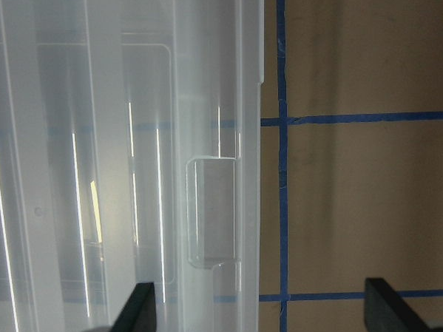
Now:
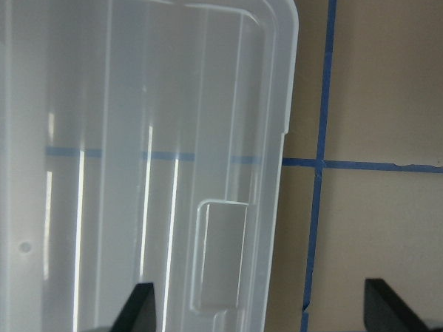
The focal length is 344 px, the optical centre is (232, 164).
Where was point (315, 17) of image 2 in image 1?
out of view
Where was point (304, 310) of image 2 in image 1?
out of view
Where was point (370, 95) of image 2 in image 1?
out of view
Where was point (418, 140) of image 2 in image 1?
out of view
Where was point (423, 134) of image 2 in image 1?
out of view
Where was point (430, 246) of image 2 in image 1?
out of view
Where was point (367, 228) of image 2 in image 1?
out of view
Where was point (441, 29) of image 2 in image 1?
out of view
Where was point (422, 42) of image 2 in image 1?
out of view
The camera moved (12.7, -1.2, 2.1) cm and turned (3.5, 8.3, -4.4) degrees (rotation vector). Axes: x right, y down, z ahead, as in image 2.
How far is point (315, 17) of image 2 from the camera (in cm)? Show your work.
In image 1: out of view, so can't triangulate
Estimated depth ≈ 41.2 cm
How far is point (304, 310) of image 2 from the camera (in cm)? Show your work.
In image 1: out of view, so can't triangulate
Estimated depth ≈ 46.6 cm
